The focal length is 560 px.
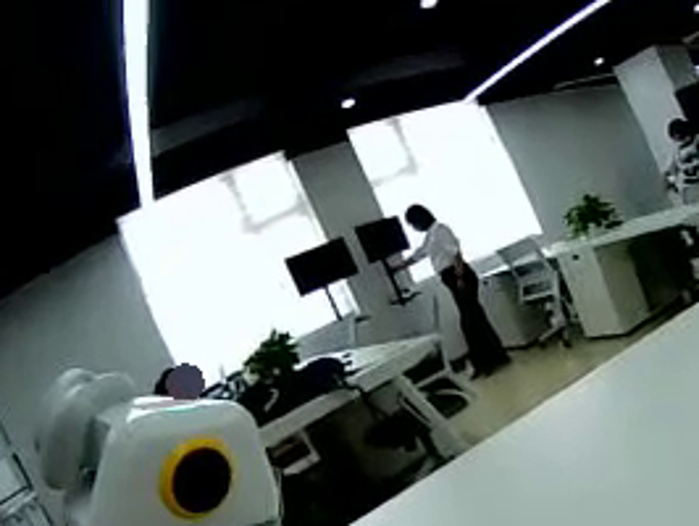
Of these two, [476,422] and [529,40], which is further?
[529,40]

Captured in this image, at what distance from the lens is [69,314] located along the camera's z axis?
4.377 m

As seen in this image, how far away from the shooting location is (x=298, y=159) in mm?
5200

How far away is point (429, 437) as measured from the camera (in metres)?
2.546

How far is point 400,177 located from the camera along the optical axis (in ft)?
17.655

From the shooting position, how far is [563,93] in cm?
610.4

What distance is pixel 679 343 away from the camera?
860mm

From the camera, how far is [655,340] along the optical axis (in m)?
0.929

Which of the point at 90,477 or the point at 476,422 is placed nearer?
the point at 90,477

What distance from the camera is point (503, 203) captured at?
219.51 inches

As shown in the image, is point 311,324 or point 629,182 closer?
point 311,324

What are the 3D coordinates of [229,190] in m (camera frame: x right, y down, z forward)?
(-1.076, -0.685, 4.931)

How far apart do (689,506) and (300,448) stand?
4.115 m

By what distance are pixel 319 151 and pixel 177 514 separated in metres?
5.243

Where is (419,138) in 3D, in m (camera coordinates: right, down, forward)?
(0.659, -1.291, 5.548)

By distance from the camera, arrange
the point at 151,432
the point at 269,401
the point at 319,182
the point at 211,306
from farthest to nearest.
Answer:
the point at 319,182 > the point at 211,306 > the point at 269,401 > the point at 151,432

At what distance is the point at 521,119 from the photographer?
19.215ft

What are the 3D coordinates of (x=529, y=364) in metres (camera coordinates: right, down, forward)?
(1.384, 0.755, 4.057)

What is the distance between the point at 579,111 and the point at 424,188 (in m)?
2.328

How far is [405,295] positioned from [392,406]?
7.425ft

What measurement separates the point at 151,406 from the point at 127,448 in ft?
0.080

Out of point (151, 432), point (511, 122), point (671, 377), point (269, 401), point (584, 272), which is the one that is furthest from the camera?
point (511, 122)

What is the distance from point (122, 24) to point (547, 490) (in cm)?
260.0
